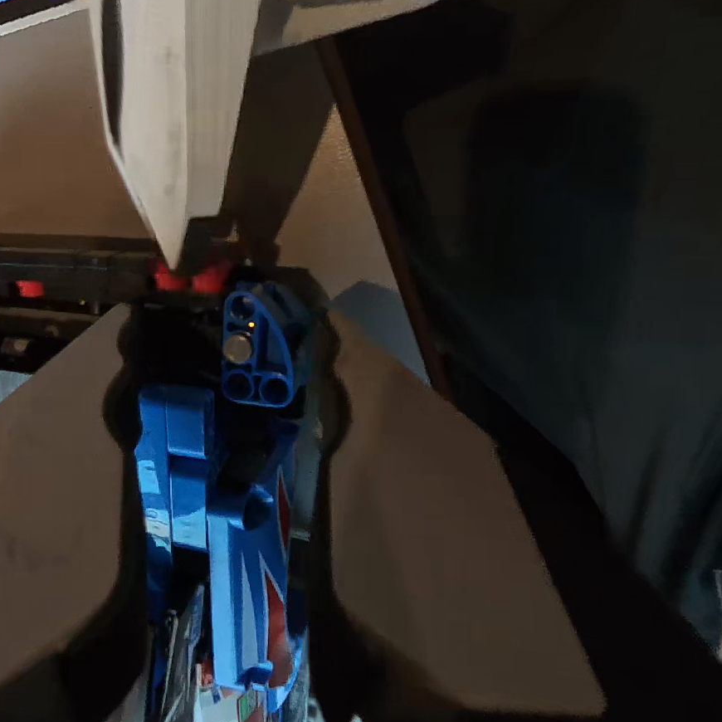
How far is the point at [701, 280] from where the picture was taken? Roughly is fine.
24 cm

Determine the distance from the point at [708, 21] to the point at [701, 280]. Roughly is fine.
8 cm

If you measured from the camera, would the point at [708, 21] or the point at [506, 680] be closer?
The point at [506, 680]

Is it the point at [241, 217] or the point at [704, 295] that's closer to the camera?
The point at [241, 217]

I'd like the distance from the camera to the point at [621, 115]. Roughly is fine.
24 cm

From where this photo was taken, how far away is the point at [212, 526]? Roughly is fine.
14 cm

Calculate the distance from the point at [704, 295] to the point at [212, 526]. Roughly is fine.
18 cm

